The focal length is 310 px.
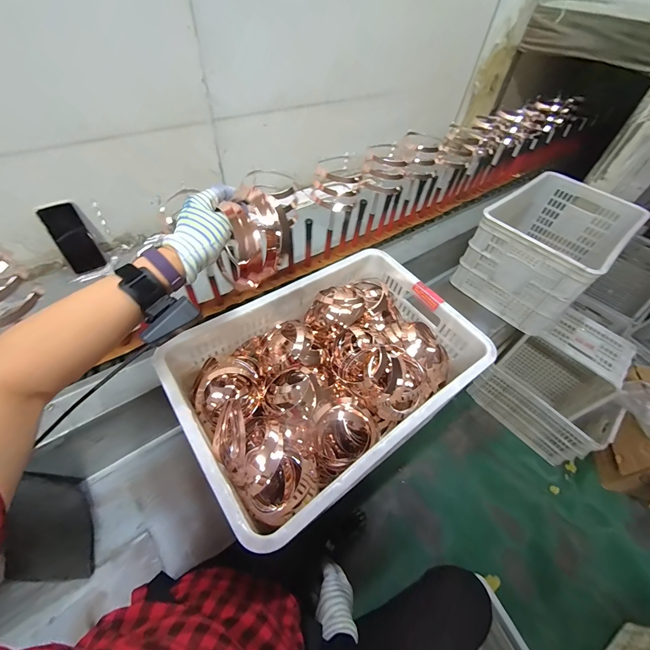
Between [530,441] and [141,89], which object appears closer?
[141,89]

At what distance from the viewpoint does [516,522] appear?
1.189 meters

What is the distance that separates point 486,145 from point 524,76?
66.6 centimetres

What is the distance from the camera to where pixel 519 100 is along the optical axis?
1326mm

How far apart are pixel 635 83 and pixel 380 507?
2206 mm

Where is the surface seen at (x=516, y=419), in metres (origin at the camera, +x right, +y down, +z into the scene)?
(0.915, 0.453, 1.474)

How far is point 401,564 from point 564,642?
59.7 centimetres

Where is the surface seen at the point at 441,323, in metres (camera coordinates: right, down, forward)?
(0.249, -0.003, 0.658)

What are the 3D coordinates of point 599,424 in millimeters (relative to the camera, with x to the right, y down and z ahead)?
(1234, 449, 1384)

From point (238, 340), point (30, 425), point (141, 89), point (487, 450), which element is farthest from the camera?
point (487, 450)

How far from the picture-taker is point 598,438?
1.303 meters

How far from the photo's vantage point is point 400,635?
20.75 inches

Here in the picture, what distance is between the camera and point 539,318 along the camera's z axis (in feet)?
3.182

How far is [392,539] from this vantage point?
118.2cm

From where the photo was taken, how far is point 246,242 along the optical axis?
387 mm

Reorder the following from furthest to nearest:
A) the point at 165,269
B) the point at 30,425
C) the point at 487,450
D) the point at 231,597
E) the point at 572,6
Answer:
the point at 487,450 → the point at 572,6 → the point at 231,597 → the point at 165,269 → the point at 30,425

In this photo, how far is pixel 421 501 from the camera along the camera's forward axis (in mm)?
1246

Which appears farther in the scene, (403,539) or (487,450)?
(487,450)

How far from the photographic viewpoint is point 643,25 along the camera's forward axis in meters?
0.913

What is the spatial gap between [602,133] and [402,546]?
7.057ft

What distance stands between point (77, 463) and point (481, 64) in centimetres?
186.4

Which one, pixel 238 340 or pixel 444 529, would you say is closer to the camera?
pixel 238 340

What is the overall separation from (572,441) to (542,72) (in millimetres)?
1582
